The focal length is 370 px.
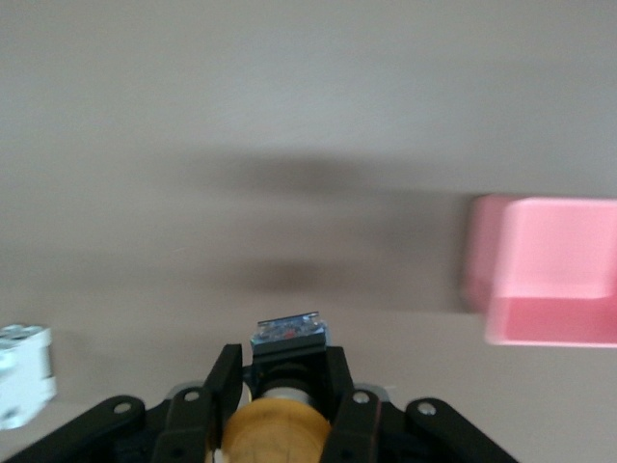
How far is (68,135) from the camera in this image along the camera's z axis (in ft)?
0.99

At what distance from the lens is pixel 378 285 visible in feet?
1.10

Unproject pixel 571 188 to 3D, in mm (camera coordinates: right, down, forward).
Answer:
(222, -38, 316)

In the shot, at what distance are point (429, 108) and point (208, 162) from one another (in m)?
0.19

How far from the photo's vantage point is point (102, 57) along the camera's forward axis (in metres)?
0.29

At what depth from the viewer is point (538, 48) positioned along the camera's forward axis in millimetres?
291

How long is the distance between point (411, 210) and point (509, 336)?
0.12m

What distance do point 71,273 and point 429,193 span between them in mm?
322

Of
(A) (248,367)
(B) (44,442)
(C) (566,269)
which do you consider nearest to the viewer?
(B) (44,442)

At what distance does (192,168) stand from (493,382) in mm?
343

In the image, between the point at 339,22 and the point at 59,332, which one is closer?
the point at 339,22

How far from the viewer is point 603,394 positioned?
1.188 feet

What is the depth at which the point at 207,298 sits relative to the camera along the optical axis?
1.102ft

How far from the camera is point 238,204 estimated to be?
0.32 meters

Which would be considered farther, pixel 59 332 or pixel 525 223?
pixel 59 332

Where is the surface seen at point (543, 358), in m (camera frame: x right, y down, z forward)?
(0.222, 0.120, 0.353)

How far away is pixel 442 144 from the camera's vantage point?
307mm

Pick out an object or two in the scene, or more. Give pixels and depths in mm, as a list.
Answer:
- yellow button (275, 434): 114 mm
- pink tray (549, 280): 333 mm
